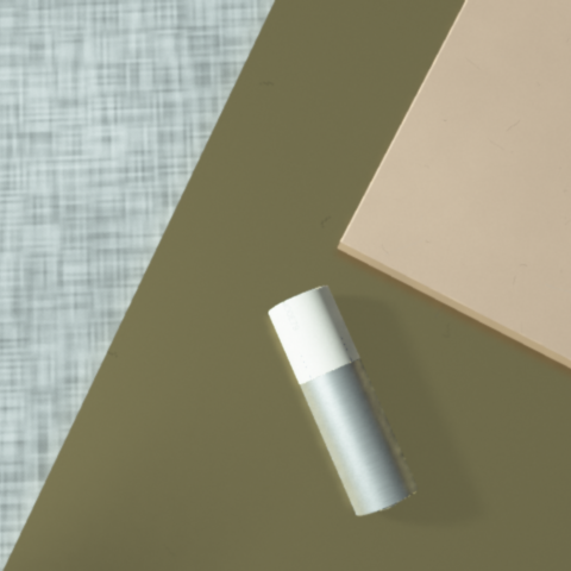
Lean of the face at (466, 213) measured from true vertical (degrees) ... 90
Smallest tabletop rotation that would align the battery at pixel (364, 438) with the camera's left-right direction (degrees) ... 66
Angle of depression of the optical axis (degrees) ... 83
